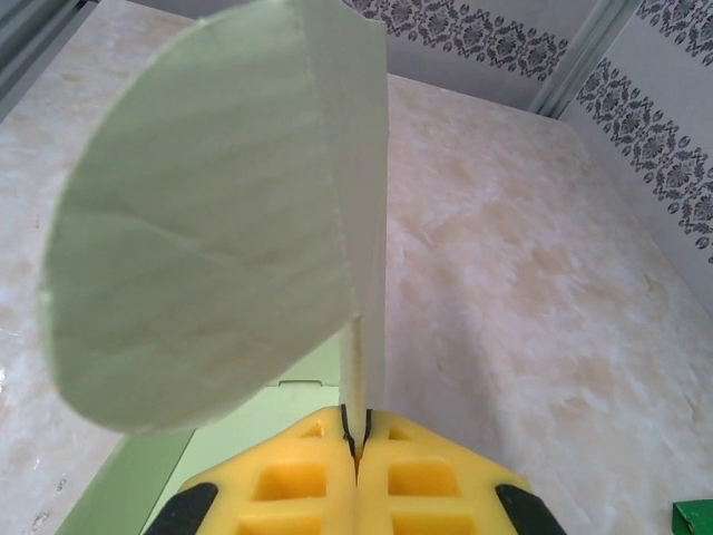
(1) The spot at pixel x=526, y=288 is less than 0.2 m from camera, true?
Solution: no
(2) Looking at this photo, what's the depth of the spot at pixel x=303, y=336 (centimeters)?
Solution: The spot at pixel x=303, y=336 sits about 7.2 cm away.
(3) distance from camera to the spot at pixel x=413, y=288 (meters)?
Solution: 0.369 m.
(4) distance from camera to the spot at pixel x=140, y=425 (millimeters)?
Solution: It's roughly 61 mm from the lens.
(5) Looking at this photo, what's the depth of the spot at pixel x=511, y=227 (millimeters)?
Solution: It's 473 mm away.
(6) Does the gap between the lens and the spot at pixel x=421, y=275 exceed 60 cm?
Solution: no
